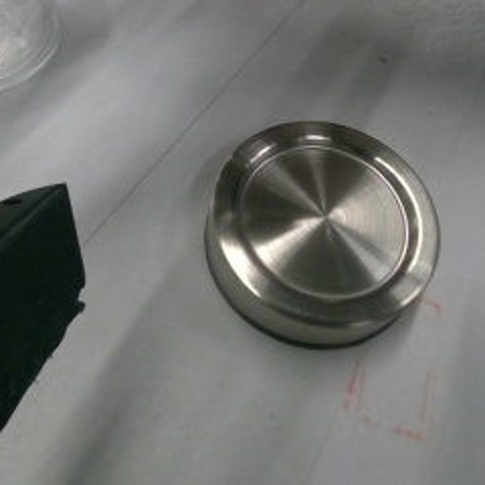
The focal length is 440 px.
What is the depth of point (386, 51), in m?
0.205
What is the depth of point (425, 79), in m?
0.200
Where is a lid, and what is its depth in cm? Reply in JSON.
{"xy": [324, 229], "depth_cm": 13.4}
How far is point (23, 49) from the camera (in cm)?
17.1
